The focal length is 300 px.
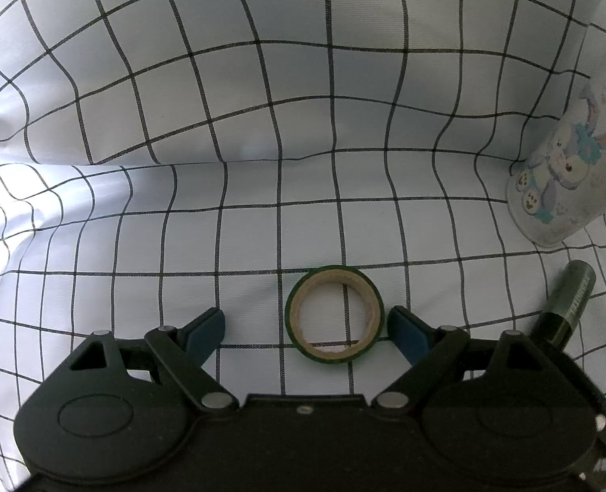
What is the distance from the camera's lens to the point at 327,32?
0.125 meters

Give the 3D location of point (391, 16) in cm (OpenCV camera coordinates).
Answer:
(4.5, -11.6, 11.3)

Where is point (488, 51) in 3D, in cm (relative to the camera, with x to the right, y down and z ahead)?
(11.0, -11.6, 12.4)

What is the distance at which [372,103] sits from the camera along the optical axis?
0.553 ft

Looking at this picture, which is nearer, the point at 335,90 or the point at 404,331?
the point at 404,331

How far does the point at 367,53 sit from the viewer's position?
0.136 metres

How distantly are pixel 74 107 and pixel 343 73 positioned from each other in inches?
6.37

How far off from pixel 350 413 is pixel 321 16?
0.162 metres

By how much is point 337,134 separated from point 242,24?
0.288 ft

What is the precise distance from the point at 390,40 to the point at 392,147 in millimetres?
72

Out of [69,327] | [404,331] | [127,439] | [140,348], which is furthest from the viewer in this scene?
[69,327]

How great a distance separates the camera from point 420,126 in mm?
173

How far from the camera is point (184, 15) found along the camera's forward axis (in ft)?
0.348

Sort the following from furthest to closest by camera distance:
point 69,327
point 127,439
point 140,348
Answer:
point 69,327, point 140,348, point 127,439

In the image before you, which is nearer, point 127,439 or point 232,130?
point 127,439

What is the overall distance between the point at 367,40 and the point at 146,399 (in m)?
0.177

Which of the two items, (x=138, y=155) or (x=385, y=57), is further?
(x=138, y=155)

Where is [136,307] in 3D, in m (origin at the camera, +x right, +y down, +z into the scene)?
(-0.100, 0.037, 0.157)

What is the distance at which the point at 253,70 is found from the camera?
142 millimetres

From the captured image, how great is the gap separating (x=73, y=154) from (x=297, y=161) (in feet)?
0.522

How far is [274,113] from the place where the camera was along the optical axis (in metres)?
0.166

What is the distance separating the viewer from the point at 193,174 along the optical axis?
182 mm

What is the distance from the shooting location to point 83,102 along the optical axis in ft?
0.405
